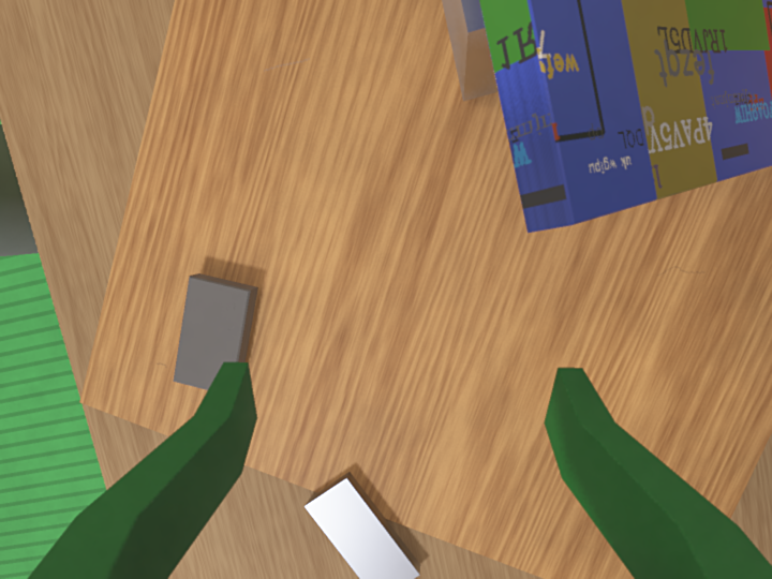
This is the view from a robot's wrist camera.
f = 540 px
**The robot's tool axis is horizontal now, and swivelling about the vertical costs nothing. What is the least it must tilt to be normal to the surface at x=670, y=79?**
47 deg

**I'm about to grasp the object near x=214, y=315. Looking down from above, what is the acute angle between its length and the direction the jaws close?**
79 deg

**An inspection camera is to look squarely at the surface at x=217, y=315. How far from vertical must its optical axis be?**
0 deg

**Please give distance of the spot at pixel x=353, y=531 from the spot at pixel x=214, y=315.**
0.129m

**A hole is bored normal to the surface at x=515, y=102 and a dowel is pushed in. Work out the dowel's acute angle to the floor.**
43 deg

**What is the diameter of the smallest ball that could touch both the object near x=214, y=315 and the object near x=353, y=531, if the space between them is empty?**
0.067m

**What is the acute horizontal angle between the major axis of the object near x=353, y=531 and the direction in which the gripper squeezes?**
52 deg

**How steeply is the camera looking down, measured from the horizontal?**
79 deg

